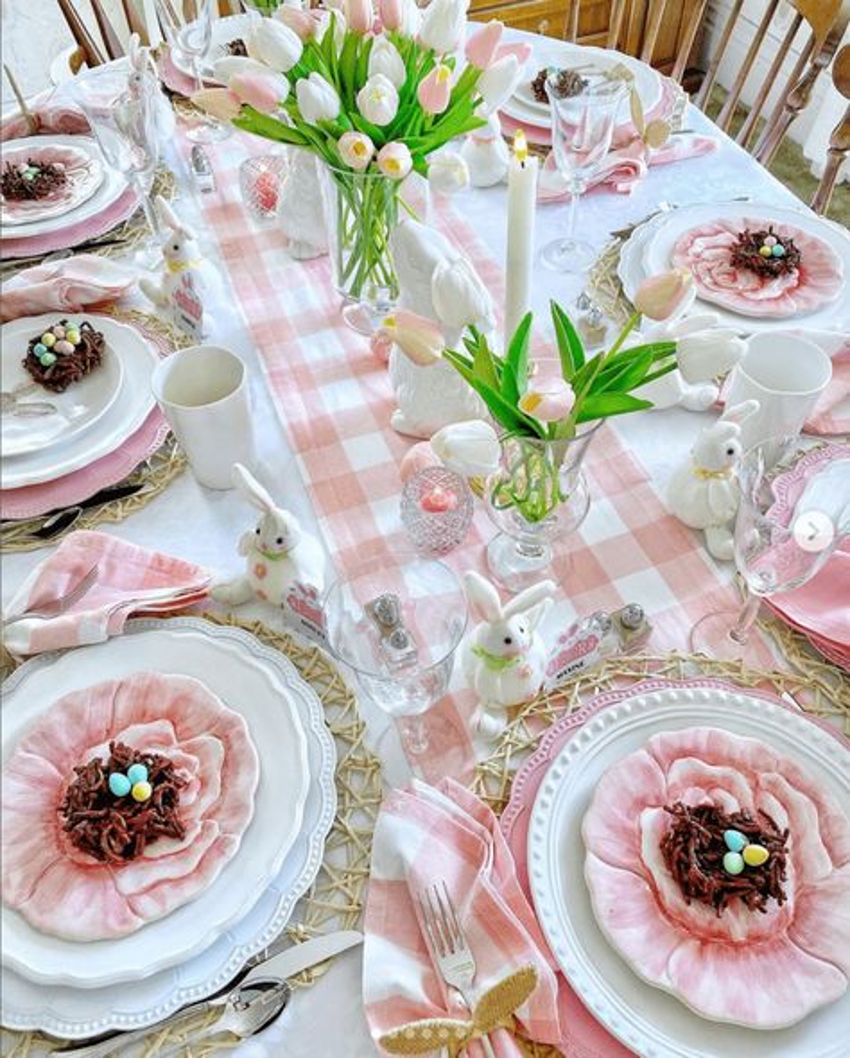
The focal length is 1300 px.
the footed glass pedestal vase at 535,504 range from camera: 110.5 cm.
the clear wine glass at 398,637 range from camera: 103.2 cm.
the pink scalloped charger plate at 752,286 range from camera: 133.8 cm.
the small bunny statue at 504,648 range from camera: 101.7 cm.
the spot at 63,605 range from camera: 108.8 cm.
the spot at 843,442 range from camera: 122.8 cm.
